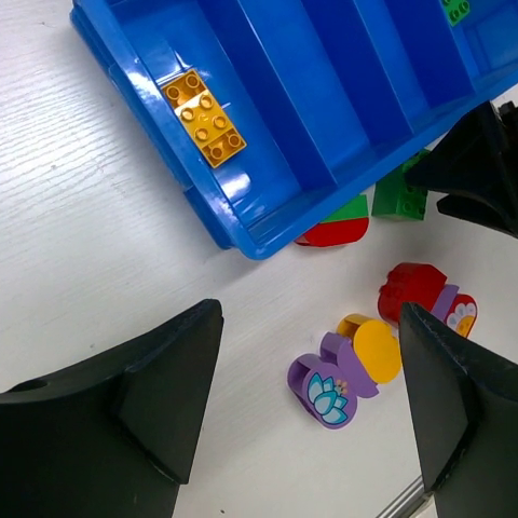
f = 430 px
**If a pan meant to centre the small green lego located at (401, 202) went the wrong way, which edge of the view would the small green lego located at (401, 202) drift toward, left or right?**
Right

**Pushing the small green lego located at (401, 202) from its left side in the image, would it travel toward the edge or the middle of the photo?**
The edge

